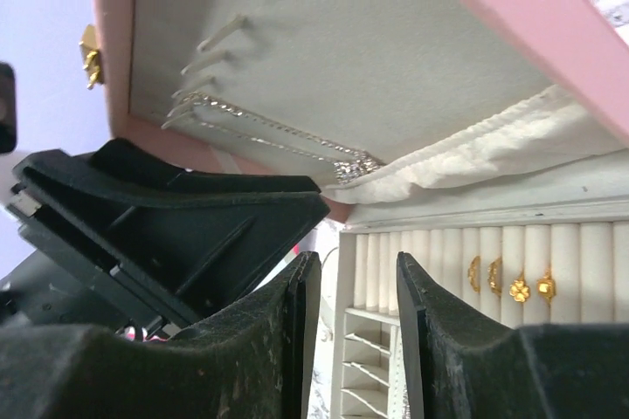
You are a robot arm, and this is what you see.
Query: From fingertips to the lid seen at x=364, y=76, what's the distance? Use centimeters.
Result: 6.9cm
